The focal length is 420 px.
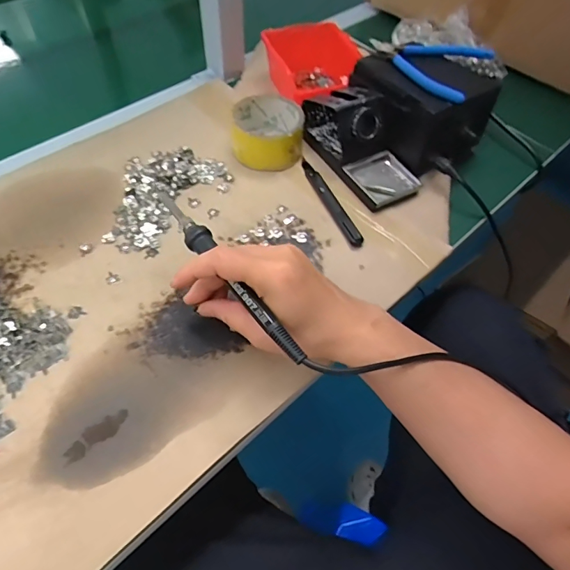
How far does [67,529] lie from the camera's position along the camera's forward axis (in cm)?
29.8

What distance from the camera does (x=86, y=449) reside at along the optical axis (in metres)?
0.330

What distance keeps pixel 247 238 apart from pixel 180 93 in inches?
11.26

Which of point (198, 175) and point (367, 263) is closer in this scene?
point (367, 263)

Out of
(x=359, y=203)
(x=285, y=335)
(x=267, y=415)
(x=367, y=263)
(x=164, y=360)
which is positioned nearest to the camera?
(x=285, y=335)

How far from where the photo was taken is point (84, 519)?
0.303 m

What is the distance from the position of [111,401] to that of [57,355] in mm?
67

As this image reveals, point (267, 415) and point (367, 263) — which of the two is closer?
point (267, 415)

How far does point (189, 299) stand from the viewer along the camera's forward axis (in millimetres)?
365

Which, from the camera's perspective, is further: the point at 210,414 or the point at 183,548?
the point at 183,548

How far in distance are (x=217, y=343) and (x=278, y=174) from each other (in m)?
0.225

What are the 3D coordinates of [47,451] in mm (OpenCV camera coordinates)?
(-184, 129, 328)

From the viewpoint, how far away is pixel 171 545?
389 millimetres

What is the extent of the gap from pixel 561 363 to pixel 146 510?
1.134 m

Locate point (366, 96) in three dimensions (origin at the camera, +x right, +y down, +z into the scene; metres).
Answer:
(0.096, -0.220, 0.495)

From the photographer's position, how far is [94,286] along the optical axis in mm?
410

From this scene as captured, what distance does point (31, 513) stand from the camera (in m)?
0.303

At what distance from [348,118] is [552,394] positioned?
1.077 meters

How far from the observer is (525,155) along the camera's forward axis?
55.5 cm

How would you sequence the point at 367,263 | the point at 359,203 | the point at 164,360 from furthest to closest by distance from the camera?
the point at 359,203 → the point at 367,263 → the point at 164,360

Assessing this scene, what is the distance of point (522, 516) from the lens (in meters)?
0.331

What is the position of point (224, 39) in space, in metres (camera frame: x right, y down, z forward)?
(-0.082, -0.329, 0.567)

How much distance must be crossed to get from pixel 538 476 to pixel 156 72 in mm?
1066
